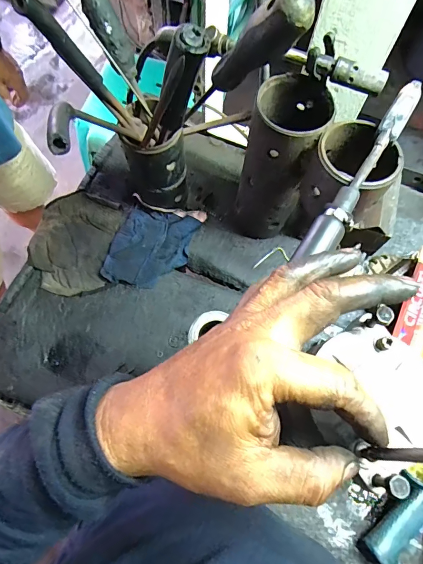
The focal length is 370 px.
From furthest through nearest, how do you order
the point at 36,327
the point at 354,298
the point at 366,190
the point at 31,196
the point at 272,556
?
the point at 31,196 → the point at 36,327 → the point at 366,190 → the point at 272,556 → the point at 354,298

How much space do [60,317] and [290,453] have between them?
1.497 feet

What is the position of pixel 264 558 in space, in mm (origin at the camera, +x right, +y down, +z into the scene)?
(36, 187, 249)

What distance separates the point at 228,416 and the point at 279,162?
0.334 m

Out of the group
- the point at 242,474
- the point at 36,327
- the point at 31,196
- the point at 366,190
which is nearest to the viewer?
the point at 242,474

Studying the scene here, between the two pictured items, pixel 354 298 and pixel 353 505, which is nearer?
pixel 354 298

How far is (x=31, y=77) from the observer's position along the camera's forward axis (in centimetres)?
213.7

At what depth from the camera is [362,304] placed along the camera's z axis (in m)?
0.194

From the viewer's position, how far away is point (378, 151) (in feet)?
1.206

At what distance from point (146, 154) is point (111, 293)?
22.0 centimetres

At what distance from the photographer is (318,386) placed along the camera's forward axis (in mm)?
169

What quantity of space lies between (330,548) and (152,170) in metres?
0.518

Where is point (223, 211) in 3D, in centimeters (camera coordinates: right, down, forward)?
(1.9, -11.7, 61.0)

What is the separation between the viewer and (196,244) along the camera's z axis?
588 millimetres

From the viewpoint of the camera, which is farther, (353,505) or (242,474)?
(353,505)

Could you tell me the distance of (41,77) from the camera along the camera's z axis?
7.096ft

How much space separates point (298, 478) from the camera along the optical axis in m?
0.172

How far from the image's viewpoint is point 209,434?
171mm

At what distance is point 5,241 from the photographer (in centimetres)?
152.7

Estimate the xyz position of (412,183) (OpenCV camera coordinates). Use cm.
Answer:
(47.0, -23.1, 86.1)

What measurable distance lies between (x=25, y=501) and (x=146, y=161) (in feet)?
1.243

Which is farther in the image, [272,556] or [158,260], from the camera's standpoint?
[158,260]

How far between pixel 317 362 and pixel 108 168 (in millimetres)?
570
